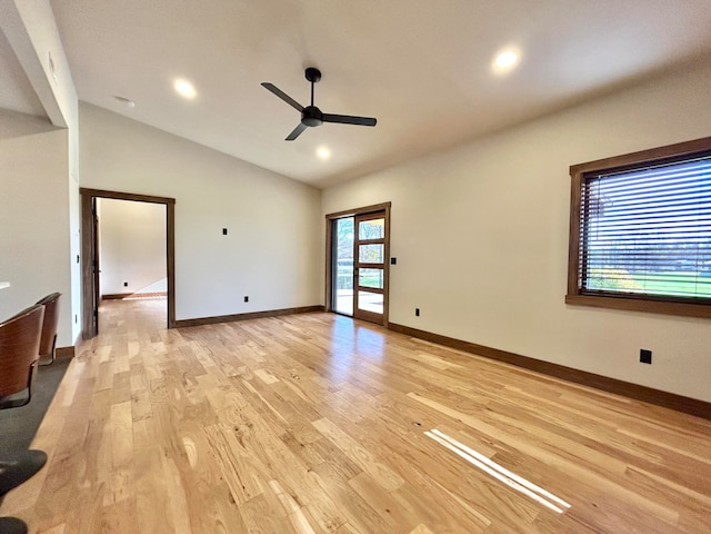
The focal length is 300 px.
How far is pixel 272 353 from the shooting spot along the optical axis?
366 cm

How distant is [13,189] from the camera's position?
315 centimetres

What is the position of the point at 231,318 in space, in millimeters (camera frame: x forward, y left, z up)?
(5457, 2288, -954)

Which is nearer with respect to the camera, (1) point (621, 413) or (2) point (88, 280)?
(1) point (621, 413)

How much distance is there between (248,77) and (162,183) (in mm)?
2636

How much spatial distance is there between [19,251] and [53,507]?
314cm

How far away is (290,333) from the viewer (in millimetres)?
4641

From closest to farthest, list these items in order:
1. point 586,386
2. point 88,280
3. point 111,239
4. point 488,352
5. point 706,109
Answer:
point 706,109 < point 586,386 < point 488,352 < point 88,280 < point 111,239

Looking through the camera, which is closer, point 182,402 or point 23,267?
point 182,402

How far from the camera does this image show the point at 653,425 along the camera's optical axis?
7.11ft

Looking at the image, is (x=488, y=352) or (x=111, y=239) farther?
(x=111, y=239)

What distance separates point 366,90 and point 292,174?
3.08 m

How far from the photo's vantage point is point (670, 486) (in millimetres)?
1572

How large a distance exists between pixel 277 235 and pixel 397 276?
8.74 ft

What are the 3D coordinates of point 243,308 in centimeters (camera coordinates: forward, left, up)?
(562, 212, -79)

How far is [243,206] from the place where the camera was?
5.54m

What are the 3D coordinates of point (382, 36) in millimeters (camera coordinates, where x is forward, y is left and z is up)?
(2393, -220, 1866)

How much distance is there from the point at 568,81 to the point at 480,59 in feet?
2.71

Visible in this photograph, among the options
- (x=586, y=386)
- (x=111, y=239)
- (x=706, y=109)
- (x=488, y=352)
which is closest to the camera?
(x=706, y=109)

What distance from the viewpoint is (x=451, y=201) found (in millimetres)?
4031

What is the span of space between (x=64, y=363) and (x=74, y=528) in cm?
286

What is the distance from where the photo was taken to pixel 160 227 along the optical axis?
29.6 feet

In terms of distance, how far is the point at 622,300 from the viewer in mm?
2662
